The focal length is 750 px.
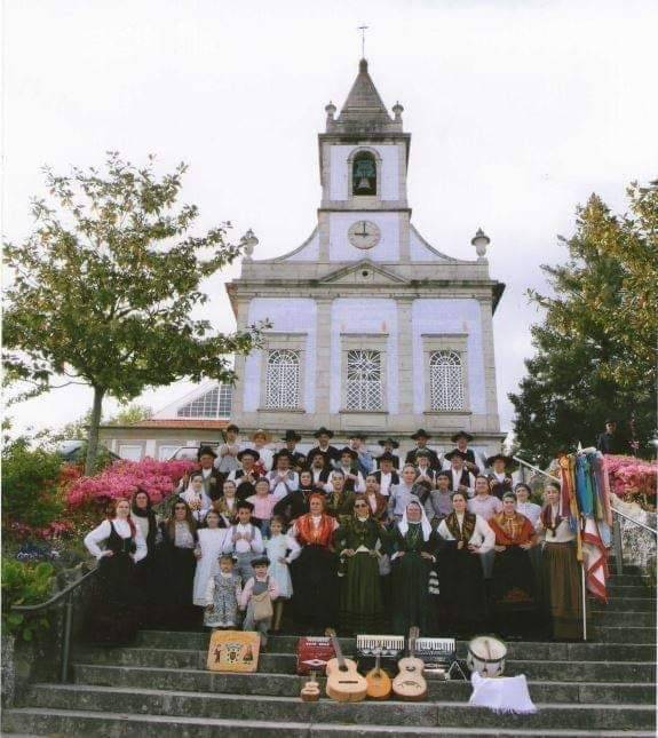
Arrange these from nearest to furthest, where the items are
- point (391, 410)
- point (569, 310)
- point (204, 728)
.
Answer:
point (204, 728)
point (569, 310)
point (391, 410)

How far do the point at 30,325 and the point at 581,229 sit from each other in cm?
925

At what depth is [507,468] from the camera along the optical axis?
11.6 m

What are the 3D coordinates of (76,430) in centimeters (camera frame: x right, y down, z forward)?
(-1413, 345, 4216)

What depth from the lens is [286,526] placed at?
358 inches

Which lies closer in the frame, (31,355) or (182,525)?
(182,525)

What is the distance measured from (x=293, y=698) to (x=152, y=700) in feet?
4.13

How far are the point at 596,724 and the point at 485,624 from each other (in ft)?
6.04

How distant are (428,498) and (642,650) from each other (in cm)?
340

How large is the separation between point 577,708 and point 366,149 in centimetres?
2017

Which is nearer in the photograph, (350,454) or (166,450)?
(350,454)

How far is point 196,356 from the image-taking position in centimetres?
1363

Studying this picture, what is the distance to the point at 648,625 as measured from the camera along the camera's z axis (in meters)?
8.42

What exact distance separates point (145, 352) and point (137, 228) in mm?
2521

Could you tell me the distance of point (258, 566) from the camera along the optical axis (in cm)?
799

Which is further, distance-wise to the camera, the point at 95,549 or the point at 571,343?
the point at 571,343

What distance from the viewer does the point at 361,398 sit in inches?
830

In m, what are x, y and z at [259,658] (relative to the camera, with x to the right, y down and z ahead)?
(-0.69, 2.85, 7.42)

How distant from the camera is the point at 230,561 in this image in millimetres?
8062

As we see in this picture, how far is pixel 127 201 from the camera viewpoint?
14.1m

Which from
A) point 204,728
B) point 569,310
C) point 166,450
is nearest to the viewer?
point 204,728

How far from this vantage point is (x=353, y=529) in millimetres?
8539

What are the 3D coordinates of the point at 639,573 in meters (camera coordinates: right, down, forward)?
(4.02, 2.66, 9.78)
